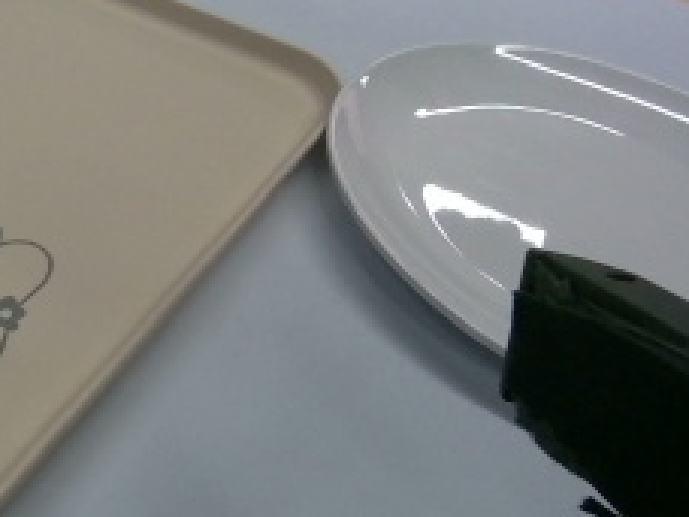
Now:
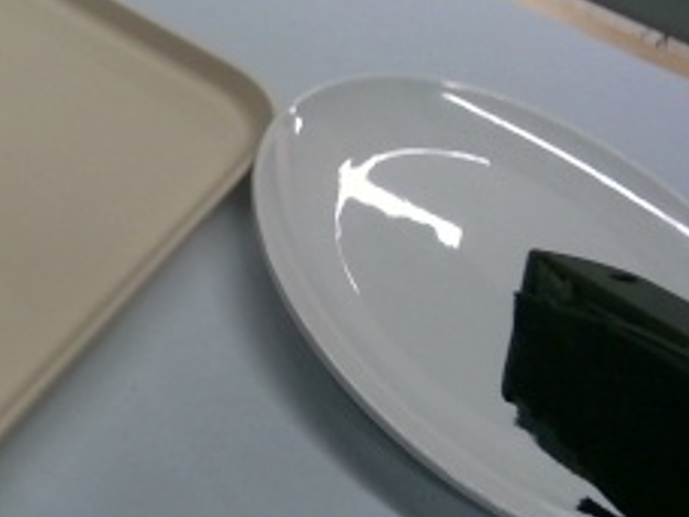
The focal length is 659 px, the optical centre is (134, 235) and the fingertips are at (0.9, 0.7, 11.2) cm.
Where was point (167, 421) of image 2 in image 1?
[268, 344]
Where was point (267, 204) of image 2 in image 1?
[343, 157]
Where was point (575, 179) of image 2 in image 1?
[645, 119]
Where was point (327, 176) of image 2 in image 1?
[398, 133]
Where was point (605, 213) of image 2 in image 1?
[679, 147]
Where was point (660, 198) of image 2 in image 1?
out of view
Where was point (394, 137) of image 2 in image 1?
[460, 96]
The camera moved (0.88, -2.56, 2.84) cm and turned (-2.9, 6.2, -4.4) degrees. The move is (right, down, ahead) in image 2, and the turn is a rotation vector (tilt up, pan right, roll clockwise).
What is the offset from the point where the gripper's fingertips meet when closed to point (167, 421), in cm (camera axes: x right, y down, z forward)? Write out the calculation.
Match in image 1: (268, 344)
Lens distortion: small
With the camera's turn undone = (268, 344) rotated by (2.9, -6.2, 4.4) degrees = (187, 316)
Shift in y = 316 - 421 = -105 px
Pixels from centre = 316 - 235 = 81 px
Depth = (focal length × move down - pixels from centre × move ahead) / shift = (659 × (-2.56) - 81 × 2.84) / (-105) = (-1687.04 - 230.04) / (-105) = -1917.08 / (-105) = 18.3 cm
Right of the camera = (x - centre x) × depth / focal length = (167 - 134) × 18.3 / 659 = 0.9 cm
Down from the camera = (y - centre y) × depth / focal length = (421 - 235) × 18.3 / 659 = 5.2 cm
Offset = (right, down, depth) - fingertips = (0.9, 5.2, 18.3) - (0.9, 0.7, 11.2) = (0.0, 4.5, 7.1) cm
Between the fingers? no
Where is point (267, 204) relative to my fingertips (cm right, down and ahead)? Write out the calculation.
Match in image 1: (343, 157)
Lens distortion: small
With the camera's turn undone = (343, 157) rotated by (2.9, -6.2, 4.4) degrees = (274, 139)
Shift in y = 139 - 204 = -65 px
Pixels from centre = 139 - 235 = -96 px
Depth = (focal length × move down - pixels from centre × move ahead) / shift = (659 × (-2.56) - (-96) × 2.84) / (-65) = (-1687.04 - (-272.64)) / (-65) = -1414.4 / (-65) = 21.8 cm
Right of the camera = (x - centre x) × depth / focal length = (267 - 134) × 21.8 / 659 = 4.4 cm
Down from the camera = (y - centre y) × depth / focal length = (204 - 235) × 21.8 / 659 = -1.0 cm
Offset = (right, down, depth) - fingertips = (4.4, -1.0, 21.8) - (0.9, 0.7, 11.2) = (3.5, -1.7, 10.6) cm
Between the fingers? no
